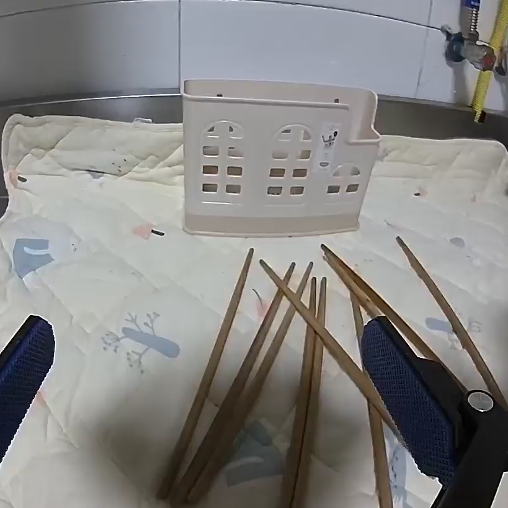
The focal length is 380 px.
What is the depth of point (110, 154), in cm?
40.8
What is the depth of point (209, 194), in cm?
36.0
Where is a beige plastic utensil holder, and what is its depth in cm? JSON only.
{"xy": [275, 164], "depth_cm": 34.0}
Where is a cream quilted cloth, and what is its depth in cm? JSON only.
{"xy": [92, 257], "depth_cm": 34.5}
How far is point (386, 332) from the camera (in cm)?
9.3
